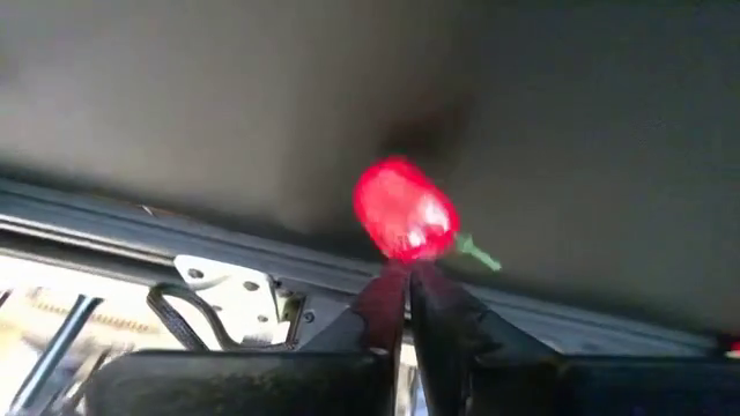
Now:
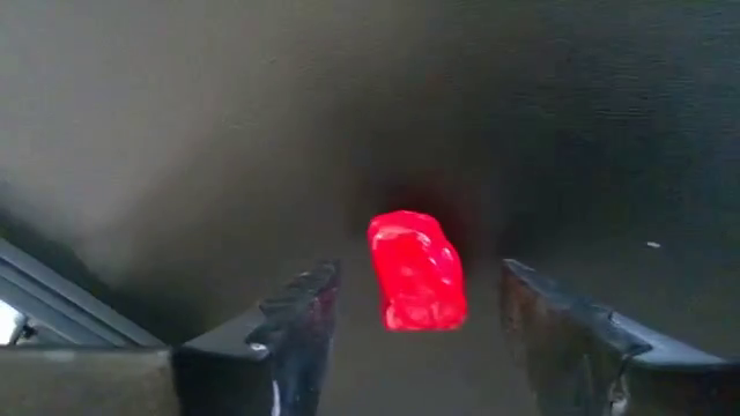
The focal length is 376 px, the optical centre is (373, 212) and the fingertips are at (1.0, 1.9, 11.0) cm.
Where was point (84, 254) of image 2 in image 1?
[279, 220]
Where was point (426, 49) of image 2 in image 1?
out of view
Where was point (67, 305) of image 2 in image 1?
[283, 258]
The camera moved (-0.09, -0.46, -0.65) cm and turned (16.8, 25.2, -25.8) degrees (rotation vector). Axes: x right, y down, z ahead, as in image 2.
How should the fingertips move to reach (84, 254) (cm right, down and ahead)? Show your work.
In image 1: (279, 220)
Lens distortion: too large to triangulate
Estimated depth ~ 15.7 cm
Right of the camera = (x - centre x) * depth / focal length = (84 - 373) * 15.7 / 376 = -12.1 cm
Down from the camera = (y - centre y) * depth / focal length = (254 - 212) * 15.7 / 376 = 1.8 cm
Offset = (right, down, depth) - fingertips = (-12.1, 1.8, 15.7) - (1.0, 1.9, 11.0) = (-13.1, -0.1, 4.7) cm
If I closed now, would that point be between the fingertips? no
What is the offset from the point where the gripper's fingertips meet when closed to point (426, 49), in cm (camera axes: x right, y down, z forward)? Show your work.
In image 1: out of view, so can't triangulate
Estimated depth ~ 9.3 cm
Right of the camera = (x - centre x) * depth / focal length = (426 - 373) * 9.3 / 376 = 1.3 cm
Down from the camera = (y - centre y) * depth / focal length = (49 - 212) * 9.3 / 376 = -4.0 cm
Offset = (right, down, depth) - fingertips = (1.3, -4.0, 9.3) - (1.0, 1.9, 11.0) = (0.3, -5.9, -1.7) cm
If I closed now, would that point be between the fingertips? no
